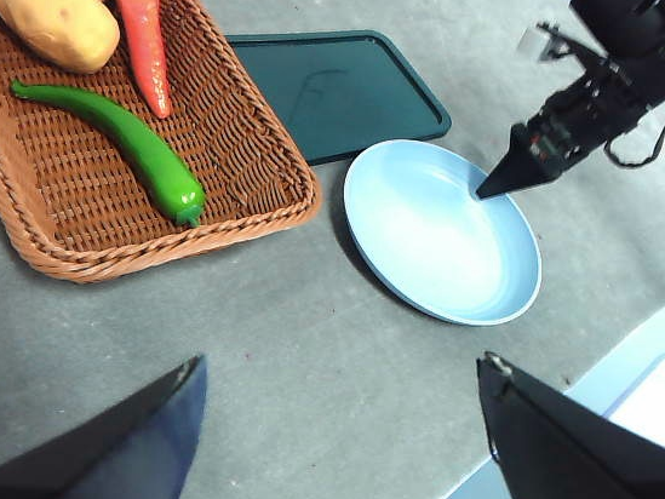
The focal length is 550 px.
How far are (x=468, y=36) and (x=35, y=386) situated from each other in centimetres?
66.4

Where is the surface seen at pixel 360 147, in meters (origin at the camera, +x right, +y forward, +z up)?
(0.026, 0.520, 0.097)

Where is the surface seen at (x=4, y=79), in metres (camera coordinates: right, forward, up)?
(-0.232, 0.399, 0.120)

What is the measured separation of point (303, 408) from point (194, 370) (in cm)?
25.2

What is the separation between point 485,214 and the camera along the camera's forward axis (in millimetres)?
542

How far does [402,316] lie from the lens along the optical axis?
43.5cm

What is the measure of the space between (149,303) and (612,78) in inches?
14.31

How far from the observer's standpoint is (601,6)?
0.385 metres

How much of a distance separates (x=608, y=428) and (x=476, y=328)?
1.234ft

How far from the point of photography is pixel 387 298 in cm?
43.9

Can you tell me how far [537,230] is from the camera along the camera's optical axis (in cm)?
56.7

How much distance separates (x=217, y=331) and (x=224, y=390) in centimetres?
4.1

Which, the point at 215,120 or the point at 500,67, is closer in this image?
the point at 215,120

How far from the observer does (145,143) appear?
379 millimetres

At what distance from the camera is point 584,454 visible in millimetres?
85

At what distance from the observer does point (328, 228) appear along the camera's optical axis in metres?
0.457

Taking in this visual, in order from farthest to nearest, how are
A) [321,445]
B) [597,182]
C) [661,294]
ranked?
[597,182] → [661,294] → [321,445]

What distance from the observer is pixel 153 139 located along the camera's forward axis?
15.05 inches

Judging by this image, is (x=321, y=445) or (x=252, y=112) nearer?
(x=321, y=445)

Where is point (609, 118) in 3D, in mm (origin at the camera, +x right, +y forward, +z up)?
(211, 419, 100)

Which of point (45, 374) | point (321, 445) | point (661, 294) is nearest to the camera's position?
point (45, 374)

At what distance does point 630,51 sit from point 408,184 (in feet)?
0.680

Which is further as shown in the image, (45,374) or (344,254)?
(344,254)
